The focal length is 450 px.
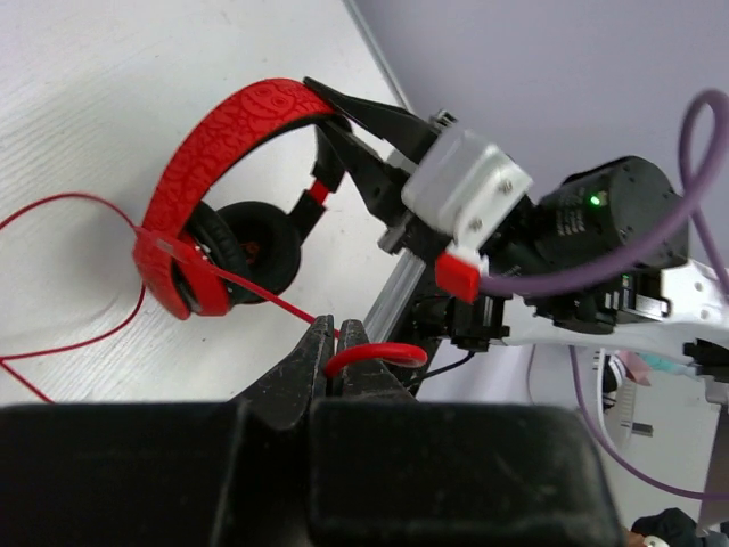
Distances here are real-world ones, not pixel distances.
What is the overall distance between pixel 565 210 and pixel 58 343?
0.37m

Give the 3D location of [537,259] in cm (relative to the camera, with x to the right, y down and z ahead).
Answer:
(10.8, -1.1, 26.6)

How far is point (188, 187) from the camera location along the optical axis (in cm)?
25.5

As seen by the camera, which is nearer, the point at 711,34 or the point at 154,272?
the point at 154,272

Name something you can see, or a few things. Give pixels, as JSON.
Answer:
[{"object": "thin red cable", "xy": [259, 294]}]

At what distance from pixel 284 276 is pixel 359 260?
27.6cm

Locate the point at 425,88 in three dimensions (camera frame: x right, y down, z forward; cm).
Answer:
(10.9, -29.7, 69.8)

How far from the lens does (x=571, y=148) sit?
0.67 m

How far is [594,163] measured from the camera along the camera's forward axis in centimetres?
67.2

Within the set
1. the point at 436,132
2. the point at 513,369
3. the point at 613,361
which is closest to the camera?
the point at 436,132

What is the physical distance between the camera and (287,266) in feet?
1.08

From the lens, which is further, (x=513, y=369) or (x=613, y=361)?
(x=513, y=369)

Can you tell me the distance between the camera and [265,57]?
1.635 ft

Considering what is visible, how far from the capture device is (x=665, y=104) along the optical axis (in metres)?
0.57

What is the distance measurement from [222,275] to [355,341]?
0.611ft

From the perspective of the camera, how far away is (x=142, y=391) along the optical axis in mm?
388

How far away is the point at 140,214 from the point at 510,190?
0.33m

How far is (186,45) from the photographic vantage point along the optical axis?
43.0cm
